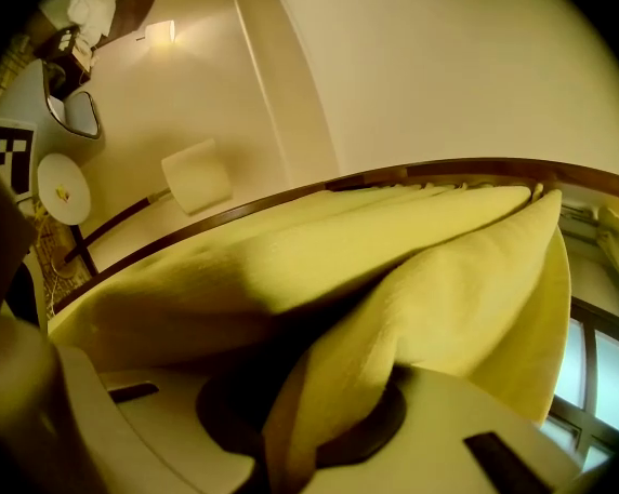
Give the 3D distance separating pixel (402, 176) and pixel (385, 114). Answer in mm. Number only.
823
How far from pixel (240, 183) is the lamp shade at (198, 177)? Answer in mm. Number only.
515
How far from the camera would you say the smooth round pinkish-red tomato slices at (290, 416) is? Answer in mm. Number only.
not found
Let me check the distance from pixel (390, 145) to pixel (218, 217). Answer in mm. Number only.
1409
